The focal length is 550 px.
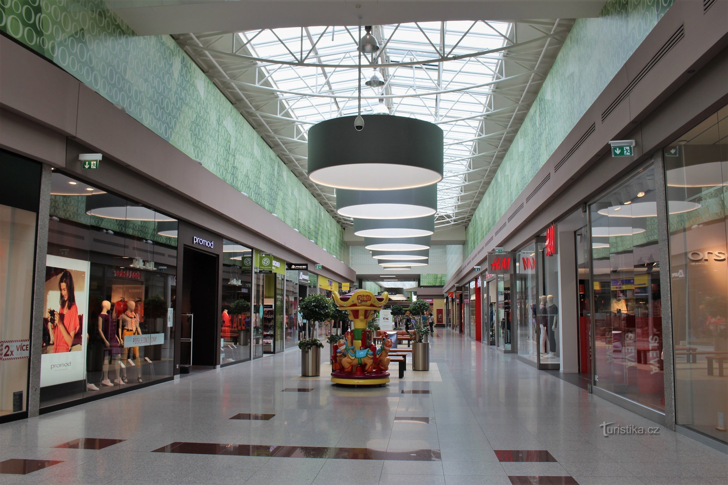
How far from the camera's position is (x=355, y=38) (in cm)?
1577

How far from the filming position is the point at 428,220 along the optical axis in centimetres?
1911

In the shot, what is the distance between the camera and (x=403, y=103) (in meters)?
22.0

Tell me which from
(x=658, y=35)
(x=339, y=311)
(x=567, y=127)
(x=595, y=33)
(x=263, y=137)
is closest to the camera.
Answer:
(x=658, y=35)

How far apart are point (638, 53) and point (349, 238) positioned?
39.2m

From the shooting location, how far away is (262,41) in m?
15.7

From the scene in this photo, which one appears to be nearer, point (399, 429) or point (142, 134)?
point (399, 429)

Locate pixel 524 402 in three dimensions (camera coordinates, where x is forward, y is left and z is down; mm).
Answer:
(9844, -2868, 2863)

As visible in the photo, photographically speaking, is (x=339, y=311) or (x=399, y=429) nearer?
(x=399, y=429)

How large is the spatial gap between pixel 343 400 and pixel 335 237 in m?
32.1

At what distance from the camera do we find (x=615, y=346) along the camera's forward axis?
975 cm

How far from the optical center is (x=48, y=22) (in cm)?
848

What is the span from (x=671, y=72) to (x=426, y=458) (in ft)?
17.6

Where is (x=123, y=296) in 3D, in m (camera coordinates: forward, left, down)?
(10.84, 4.74, 1.07)

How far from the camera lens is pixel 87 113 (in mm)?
8984

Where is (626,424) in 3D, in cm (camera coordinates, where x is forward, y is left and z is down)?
(792, -377, 261)

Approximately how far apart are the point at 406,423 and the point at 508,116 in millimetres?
15953

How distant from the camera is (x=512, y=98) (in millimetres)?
18953

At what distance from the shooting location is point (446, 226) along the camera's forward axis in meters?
47.2

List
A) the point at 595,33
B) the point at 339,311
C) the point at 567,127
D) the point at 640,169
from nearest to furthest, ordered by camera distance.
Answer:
1. the point at 640,169
2. the point at 595,33
3. the point at 567,127
4. the point at 339,311

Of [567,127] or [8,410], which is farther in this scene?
[567,127]

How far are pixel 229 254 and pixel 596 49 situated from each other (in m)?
11.8

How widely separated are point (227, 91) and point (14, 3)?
385 inches
